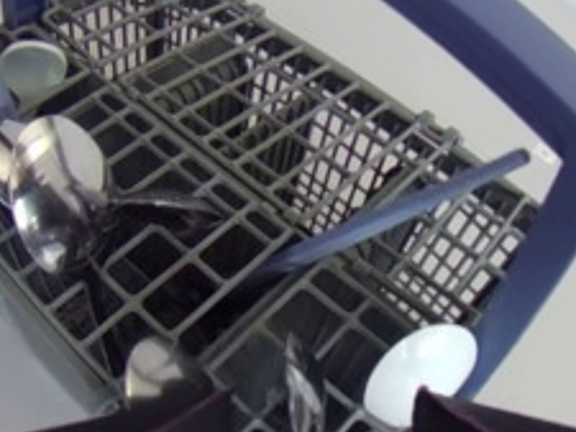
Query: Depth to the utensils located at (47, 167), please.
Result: 13.6 cm
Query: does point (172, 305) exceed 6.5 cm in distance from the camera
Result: Yes
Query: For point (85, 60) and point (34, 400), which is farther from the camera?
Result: Point (34, 400)
